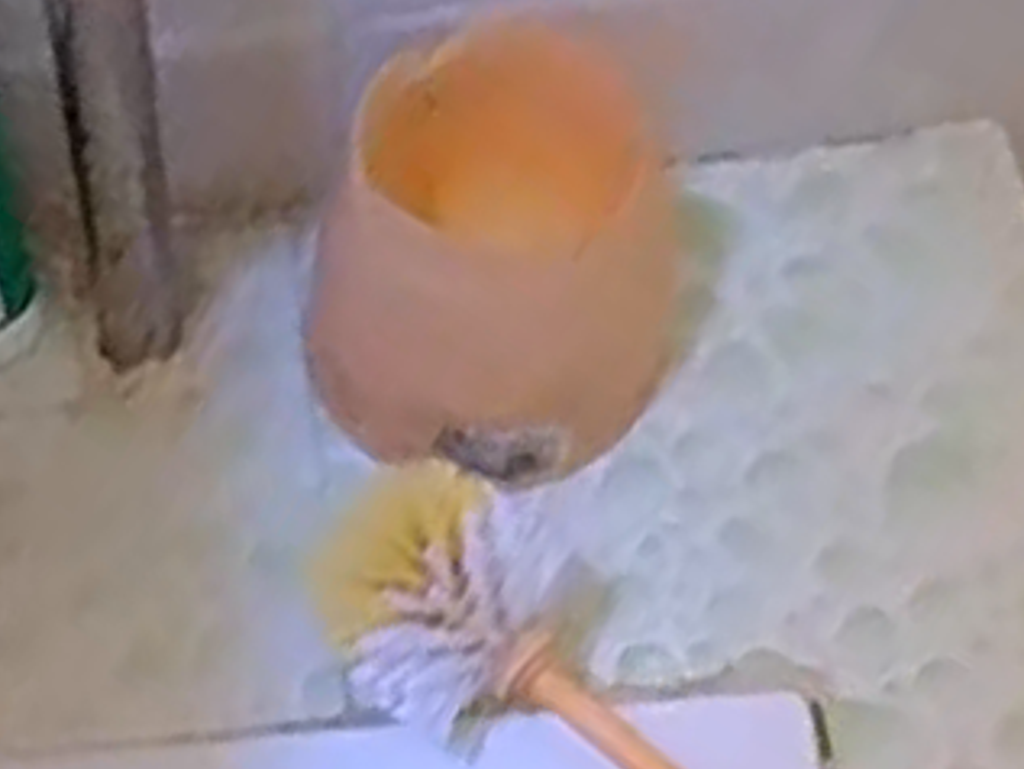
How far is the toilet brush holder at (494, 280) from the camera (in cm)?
65.0
